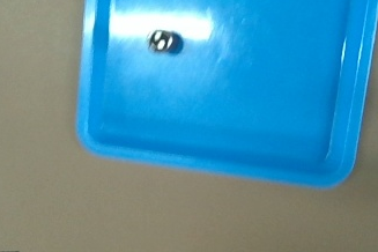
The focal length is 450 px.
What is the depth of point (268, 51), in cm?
53.6
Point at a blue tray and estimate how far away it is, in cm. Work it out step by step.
Pixel: (271, 93)
Edges: (82, 39), (369, 74)
Apparent size = sqrt((369 - 82)**2 + (74 - 39)**2) = 289 px
Physical size ~ 33.5 cm
Depth = focal length * physical size / apparent size = 450 * 33.5 / 289 = 52.2 cm
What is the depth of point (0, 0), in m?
0.577
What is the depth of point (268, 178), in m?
0.529
